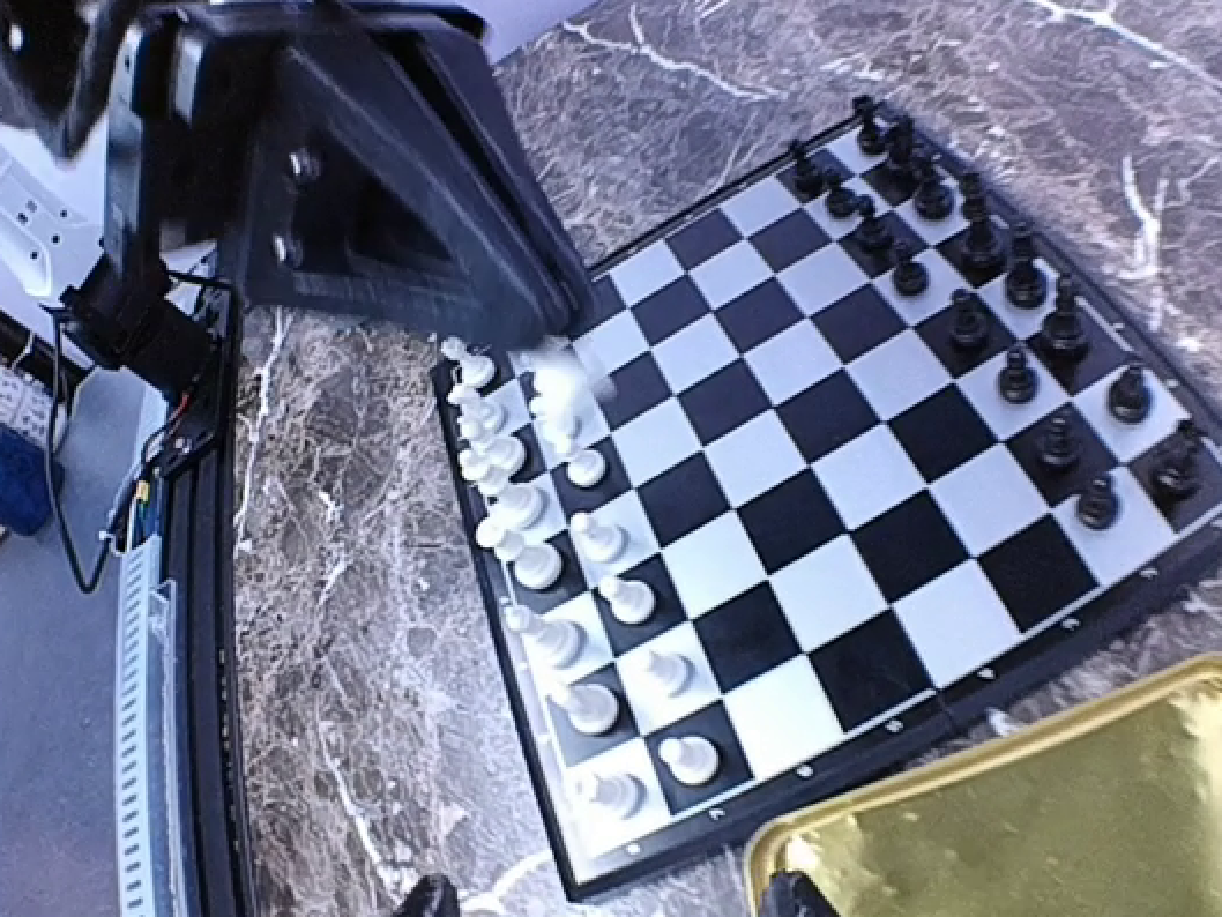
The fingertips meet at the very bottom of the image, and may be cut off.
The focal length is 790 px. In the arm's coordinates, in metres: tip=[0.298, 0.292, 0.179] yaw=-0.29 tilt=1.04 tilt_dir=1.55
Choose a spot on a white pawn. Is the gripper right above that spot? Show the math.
White pawn: at (634, 601)
Spot straight below the gripper: (833, 912)
Offset right in the picture ≈ -0.058 m
Offset up in the picture ≈ 0.113 m
Picture right, in the arm's axes = (cos(yaw), sin(yaw)) = (cos(-0.29), sin(-0.29)) = (0.958, -0.286)
Picture up, in the arm's axes = (-sin(yaw), cos(yaw)) = (0.286, 0.958)
Move = offset right × picture right + offset up × picture up = -0.058 × (0.958, -0.286) + 0.113 × (0.286, 0.958) = (-0.023, 0.125) m
Goal = tip + move = (0.298, 0.292) + (-0.023, 0.125) = (0.275, 0.417) m
Distance to move = √((-0.023)² + 0.125²) = 0.127 m
Lined up (within 0.02 m)? 0.127 ≥ 0.02, so no
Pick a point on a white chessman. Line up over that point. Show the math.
White chessman: at (555, 640)
Spot straight below the gripper: (833, 912)
Offset right in the picture ≈ -0.088 m
Offset up in the picture ≈ 0.102 m
Picture right, in the arm's axes = (cos(yaw), sin(yaw)) = (cos(-0.29), sin(-0.29)) = (0.958, -0.286)
Picture up, in the arm's axes = (-sin(yaw), cos(yaw)) = (0.286, 0.958)
Move = offset right × picture right + offset up × picture up = -0.088 × (0.958, -0.286) + 0.102 × (0.286, 0.958) = (-0.055, 0.123) m
Goal = tip + move = (0.298, 0.292) + (-0.055, 0.123) = (0.243, 0.415) m
Distance to move = √((-0.055)² + 0.123²) = 0.135 m
Lined up before moving (within 0.02 m)? 0.135 ≥ 0.02, so no
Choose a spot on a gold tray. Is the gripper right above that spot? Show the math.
Gold tray: at (1100, 888)
Spot straight below the gripper: (833, 912)
Offset right in the picture ≈ 0.085 m
Offset up in the picture ≈ -0.006 m (measured in the arm's xy plane; from this camera angle, the point appears above the landing spot)
Picture right, in the arm's axes = (cos(yaw), sin(yaw)) = (cos(-0.29), sin(-0.29)) = (0.958, -0.286)
Picture up, in the arm's axes = (-sin(yaw), cos(yaw)) = (0.286, 0.958)
Move = offset right × picture right + offset up × picture up = 0.085 × (0.958, -0.286) + (-0.006) × (0.286, 0.958) = (0.080, -0.030) m
Goal = tip + move = (0.298, 0.292) + (0.080, -0.030) = (0.378, 0.262) m
Distance to move = √(0.080² + (-0.030)²) = 0.085 m
Lined up (within 0.02 m)? 0.085 ≥ 0.02, so no
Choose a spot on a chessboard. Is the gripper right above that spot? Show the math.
Chessboard: at (878, 472)
Spot straight below the gripper: (833, 912)
Offset right in the picture ≈ 0.036 m
Offset up in the picture ≈ 0.145 m
Picture right, in the arm's axes = (cos(yaw), sin(yaw)) = (cos(-0.29), sin(-0.29)) = (0.958, -0.286)
Picture up, in the arm's axes = (-sin(yaw), cos(yaw)) = (0.286, 0.958)
Move = offset right × picture right + offset up × picture up = 0.036 × (0.958, -0.286) + 0.145 × (0.286, 0.958) = (0.076, 0.129) m
Goal = tip + move = (0.298, 0.292) + (0.076, 0.129) = (0.374, 0.421) m
Distance to move = √(0.076² + 0.129²) = 0.150 m
Lined up (within 0.02 m)? 0.150 ≥ 0.02, so no
